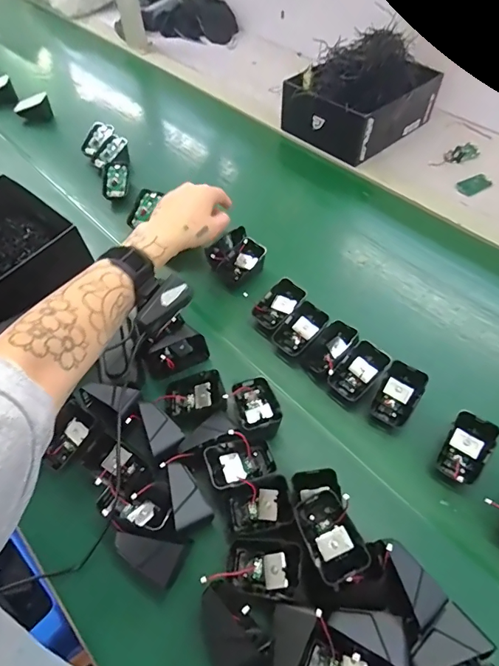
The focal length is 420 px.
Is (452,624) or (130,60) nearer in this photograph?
(452,624)

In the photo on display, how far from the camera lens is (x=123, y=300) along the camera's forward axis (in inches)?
16.34

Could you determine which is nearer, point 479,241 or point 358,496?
point 358,496

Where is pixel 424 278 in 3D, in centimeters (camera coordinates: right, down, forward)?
(25.2, -7.8, 61.3)

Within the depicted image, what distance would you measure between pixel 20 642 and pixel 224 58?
47.45 inches

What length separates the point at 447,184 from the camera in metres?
0.724

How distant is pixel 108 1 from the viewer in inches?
48.40

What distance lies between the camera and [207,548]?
0.402 meters

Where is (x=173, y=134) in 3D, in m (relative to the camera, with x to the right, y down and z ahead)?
(-0.237, -0.621, 1.330)

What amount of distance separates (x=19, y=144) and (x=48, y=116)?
109 mm

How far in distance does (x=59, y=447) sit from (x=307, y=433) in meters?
0.279

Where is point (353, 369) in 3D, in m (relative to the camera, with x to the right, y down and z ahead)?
(0.123, 0.043, 0.503)

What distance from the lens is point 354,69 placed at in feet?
2.285

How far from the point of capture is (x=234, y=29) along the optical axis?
113.0 centimetres

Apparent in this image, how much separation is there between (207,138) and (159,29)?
1.026 ft

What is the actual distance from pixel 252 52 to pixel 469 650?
122.2 centimetres

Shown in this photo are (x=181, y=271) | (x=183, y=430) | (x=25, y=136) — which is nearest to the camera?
(x=183, y=430)

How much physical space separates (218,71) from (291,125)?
1.203 ft

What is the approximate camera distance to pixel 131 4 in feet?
3.349

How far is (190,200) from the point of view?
50.5 cm

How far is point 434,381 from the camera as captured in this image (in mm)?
510

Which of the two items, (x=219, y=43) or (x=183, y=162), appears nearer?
(x=219, y=43)

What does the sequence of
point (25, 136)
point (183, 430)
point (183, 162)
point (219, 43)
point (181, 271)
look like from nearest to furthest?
point (183, 430), point (181, 271), point (25, 136), point (219, 43), point (183, 162)
